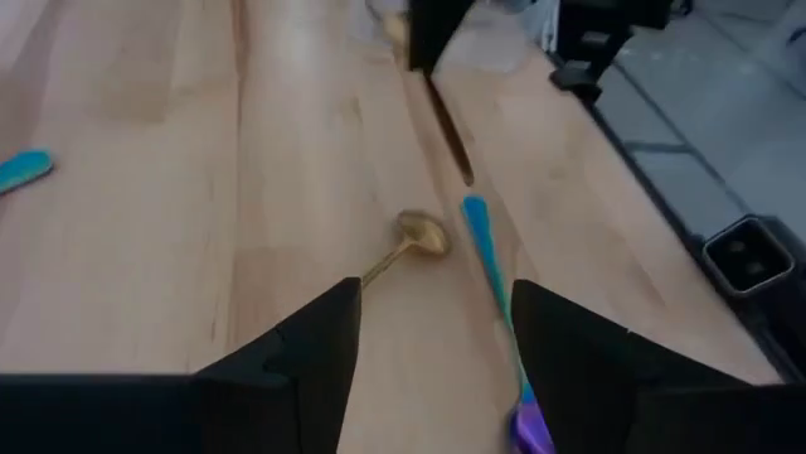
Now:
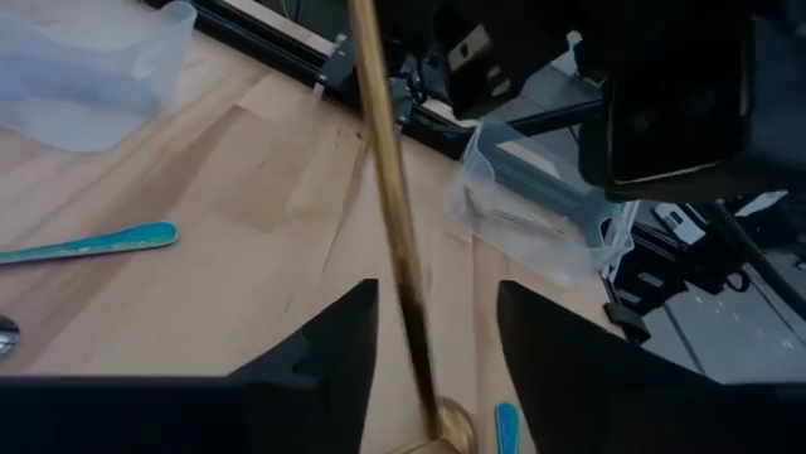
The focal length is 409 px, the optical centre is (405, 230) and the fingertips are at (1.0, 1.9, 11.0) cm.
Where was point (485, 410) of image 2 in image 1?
[451, 212]
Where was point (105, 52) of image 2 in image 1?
out of view
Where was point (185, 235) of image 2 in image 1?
[62, 156]
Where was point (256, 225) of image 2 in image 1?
[141, 118]
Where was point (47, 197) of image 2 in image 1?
out of view
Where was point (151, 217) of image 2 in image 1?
[13, 149]
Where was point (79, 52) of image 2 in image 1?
out of view
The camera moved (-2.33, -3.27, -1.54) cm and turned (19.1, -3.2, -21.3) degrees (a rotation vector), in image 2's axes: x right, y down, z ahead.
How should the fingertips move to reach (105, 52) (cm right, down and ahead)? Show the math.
In image 1: out of view, so can't triangulate
Estimated depth ≈ 24.1 cm
Right of the camera ≈ -18.0 cm
Down from the camera ≈ -10.6 cm
Offset = (right, down, depth) - fingertips = (-18.0, -10.6, 24.1) - (1.0, 1.9, 11.0) = (-19.0, -12.5, 13.1) cm
Would closing now pinch that exact spot? no
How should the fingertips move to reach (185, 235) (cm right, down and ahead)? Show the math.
In image 1: (62, 156)
Lens distortion: small
With the camera's turn undone = (62, 156) rotated by (-19.1, 3.2, 21.3) degrees = (136, 185)
Parallax in y = 185 - 235 = -50 px
Pixels from centre = 185 - 230 = -45 px
Depth = (focal length * move down - pixels from centre * move ahead) / parallax = (409 * (-3.27) - (-45) * (-1.54)) / (-50) = (-1337.43 - 69.3) / (-50) = -1406.73 / (-50) = 28.1 cm
Right of the camera = (x - centre x) * depth / focal length = (185 - 405) * 28.1 / 409 = -15.1 cm
Down from the camera = (y - centre y) * depth / focal length = (235 - 230) * 28.1 / 409 = 0.3 cm
Offset = (right, down, depth) - fingertips = (-15.1, 0.3, 28.1) - (1.0, 1.9, 11.0) = (-16.1, -1.6, 17.1) cm
Would closing now pinch that exact spot? no
